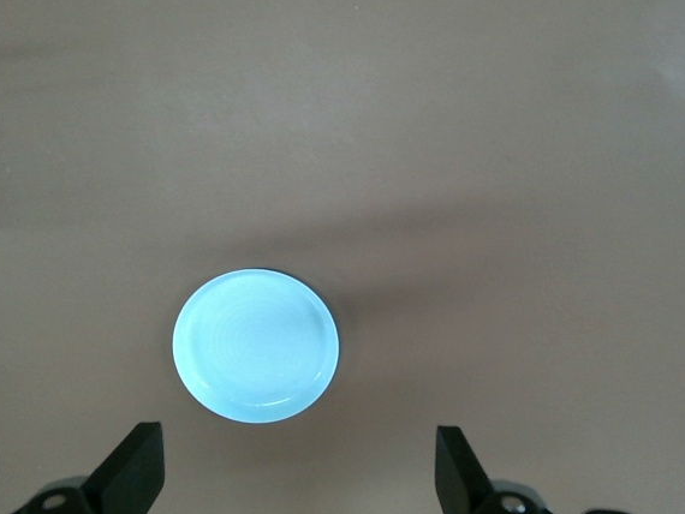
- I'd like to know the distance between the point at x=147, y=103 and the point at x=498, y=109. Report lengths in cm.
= 37
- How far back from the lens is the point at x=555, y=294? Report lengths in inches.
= 22
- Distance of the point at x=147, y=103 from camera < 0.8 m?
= yes
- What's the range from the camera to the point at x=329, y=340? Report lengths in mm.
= 530
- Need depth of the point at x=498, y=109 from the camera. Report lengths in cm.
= 50
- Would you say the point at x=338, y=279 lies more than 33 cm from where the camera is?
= yes
